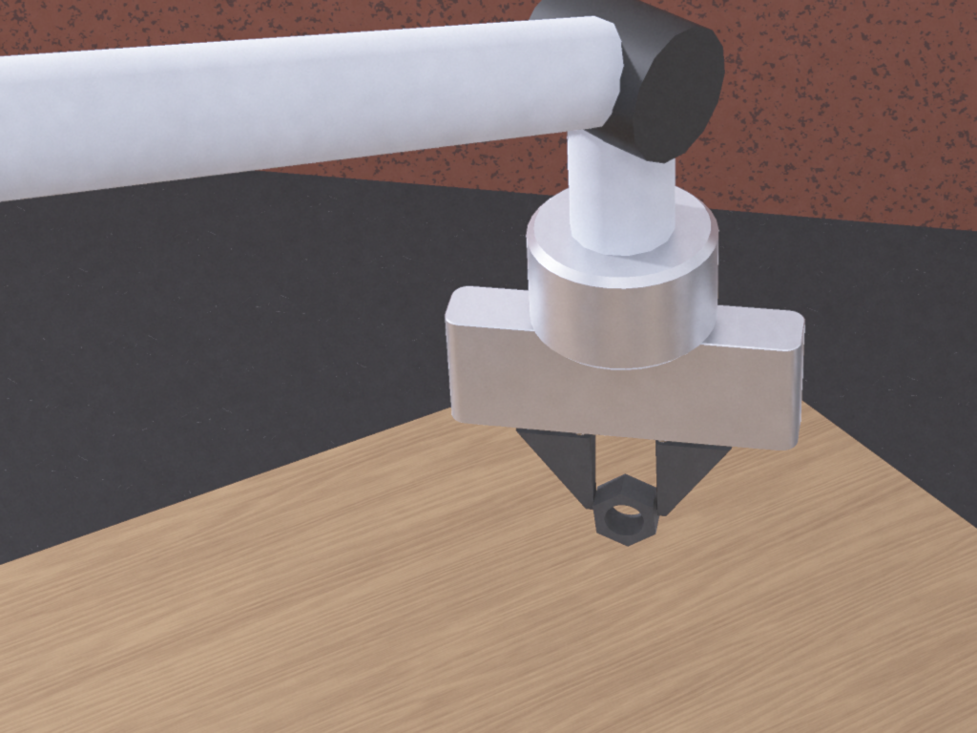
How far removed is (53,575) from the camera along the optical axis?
4.503 feet

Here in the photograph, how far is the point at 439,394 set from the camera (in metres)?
2.746

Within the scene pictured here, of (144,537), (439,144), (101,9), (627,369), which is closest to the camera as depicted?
(439,144)

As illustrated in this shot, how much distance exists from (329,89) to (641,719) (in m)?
0.614

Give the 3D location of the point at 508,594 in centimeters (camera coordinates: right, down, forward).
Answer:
(1.1, 12.9, 137.3)

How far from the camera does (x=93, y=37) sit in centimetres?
309.4

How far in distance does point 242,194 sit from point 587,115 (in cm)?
228.8

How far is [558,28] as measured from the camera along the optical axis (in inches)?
33.55

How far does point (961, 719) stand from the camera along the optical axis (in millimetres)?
1297

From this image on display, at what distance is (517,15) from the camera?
9.885ft

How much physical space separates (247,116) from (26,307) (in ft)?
7.196

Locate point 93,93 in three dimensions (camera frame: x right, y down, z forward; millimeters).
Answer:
(-112, -77, 685)

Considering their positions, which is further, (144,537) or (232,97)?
(144,537)

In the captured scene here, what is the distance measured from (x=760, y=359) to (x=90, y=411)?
182.7 centimetres

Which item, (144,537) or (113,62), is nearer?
(113,62)

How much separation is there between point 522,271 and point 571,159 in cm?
206.7

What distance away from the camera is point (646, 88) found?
86.4 centimetres

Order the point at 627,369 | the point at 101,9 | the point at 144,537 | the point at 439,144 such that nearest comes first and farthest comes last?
the point at 439,144, the point at 627,369, the point at 144,537, the point at 101,9

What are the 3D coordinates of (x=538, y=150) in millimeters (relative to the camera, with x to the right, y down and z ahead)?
(64, -278, 3112)

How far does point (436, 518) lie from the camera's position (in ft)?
4.692

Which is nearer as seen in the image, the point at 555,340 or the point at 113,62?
the point at 113,62

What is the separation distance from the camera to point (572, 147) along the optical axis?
90.9cm

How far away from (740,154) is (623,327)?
7.186 feet
